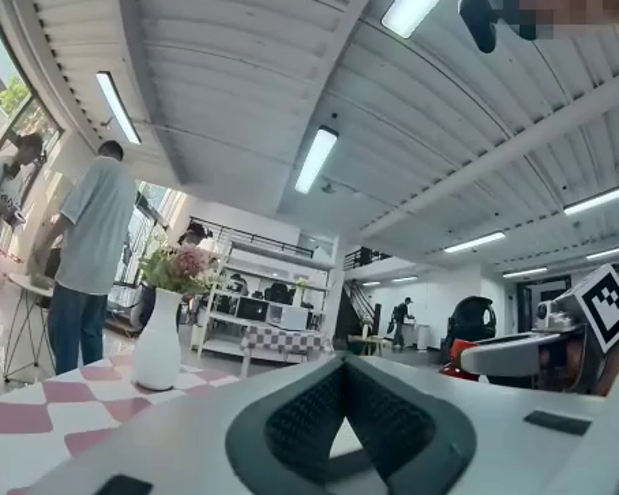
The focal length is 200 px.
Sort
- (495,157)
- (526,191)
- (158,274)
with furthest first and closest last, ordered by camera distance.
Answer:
(526,191) > (495,157) > (158,274)

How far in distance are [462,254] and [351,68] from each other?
4.882m

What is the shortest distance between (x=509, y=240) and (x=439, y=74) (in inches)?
156.88

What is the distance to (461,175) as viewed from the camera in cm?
204.0

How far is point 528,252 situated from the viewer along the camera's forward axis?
10.850ft

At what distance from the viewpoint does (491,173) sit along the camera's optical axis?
6.328 ft

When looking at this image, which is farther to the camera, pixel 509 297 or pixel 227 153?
pixel 509 297

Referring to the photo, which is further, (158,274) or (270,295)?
(270,295)

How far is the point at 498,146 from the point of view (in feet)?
5.042

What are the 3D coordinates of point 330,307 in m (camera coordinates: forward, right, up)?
(3.898, 0.390, -1.171)

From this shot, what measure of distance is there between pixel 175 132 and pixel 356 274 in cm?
519.6

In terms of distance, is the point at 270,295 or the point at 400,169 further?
the point at 270,295

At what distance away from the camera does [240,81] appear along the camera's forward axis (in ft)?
5.789

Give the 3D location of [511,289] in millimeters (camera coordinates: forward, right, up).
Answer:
(4304, 6002, -1298)

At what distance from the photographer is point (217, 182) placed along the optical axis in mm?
3773

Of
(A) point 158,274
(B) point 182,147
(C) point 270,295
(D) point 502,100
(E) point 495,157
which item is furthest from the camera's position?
(C) point 270,295

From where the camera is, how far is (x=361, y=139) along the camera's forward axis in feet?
7.152

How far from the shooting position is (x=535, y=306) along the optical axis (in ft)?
12.633

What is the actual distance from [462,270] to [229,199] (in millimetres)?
5928

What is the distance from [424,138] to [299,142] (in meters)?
1.402

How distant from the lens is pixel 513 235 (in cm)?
291.0

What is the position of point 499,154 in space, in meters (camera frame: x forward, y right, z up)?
(1.524, 1.990, 1.036)

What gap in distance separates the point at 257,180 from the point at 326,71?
2372 mm
